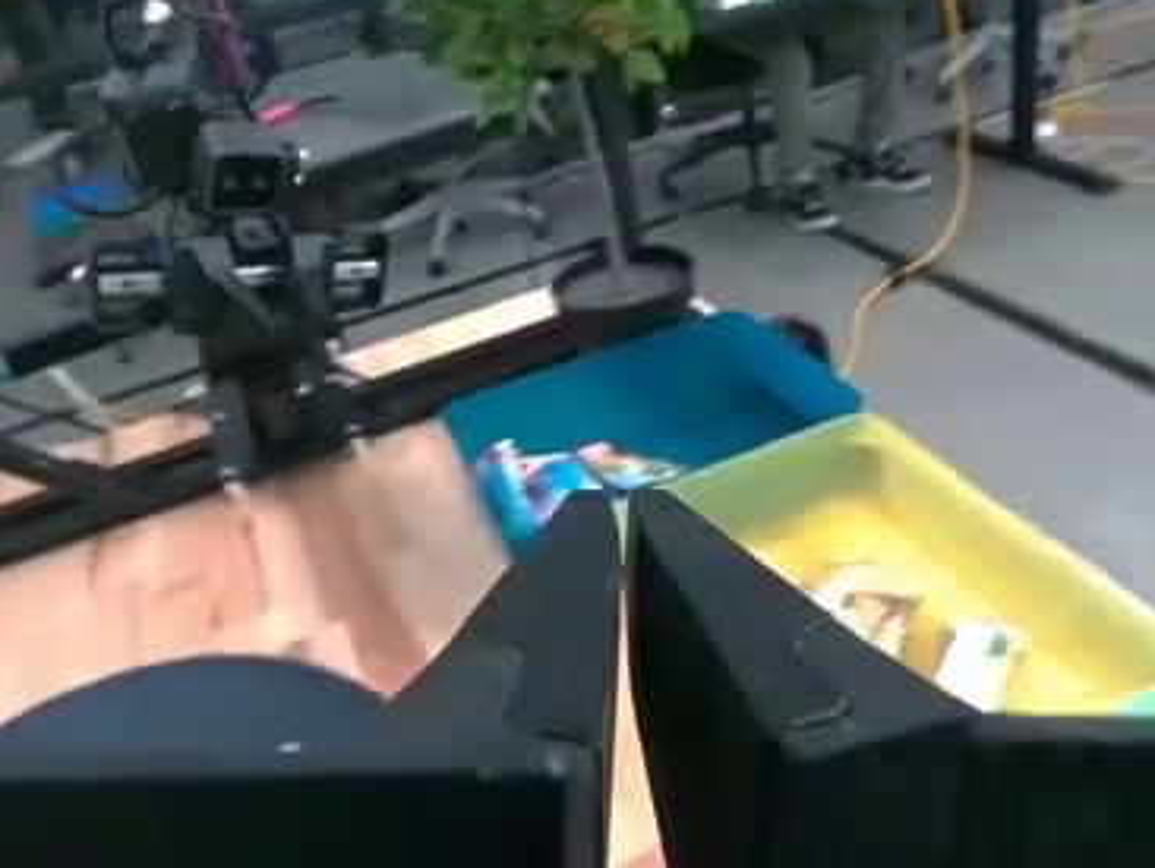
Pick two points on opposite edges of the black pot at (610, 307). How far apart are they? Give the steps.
True span ~ 12.0 cm
Edges: (559, 311), (693, 266)
Apparent span = sqrt((693 - 559)**2 + (311 - 266)**2) = 141 px
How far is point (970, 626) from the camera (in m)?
0.536
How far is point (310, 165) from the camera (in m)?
1.217
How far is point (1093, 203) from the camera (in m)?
2.936
